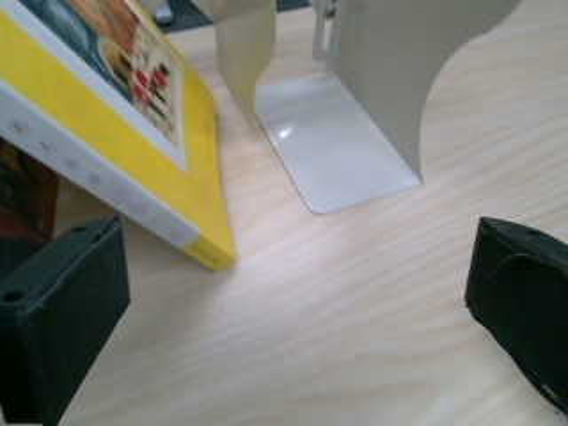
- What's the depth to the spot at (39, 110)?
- 123 mm.
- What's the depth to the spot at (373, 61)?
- 283 mm.
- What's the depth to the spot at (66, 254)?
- 74 mm.
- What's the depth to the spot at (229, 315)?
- 210 mm.
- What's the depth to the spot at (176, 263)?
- 225 mm.
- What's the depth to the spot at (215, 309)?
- 211 mm.
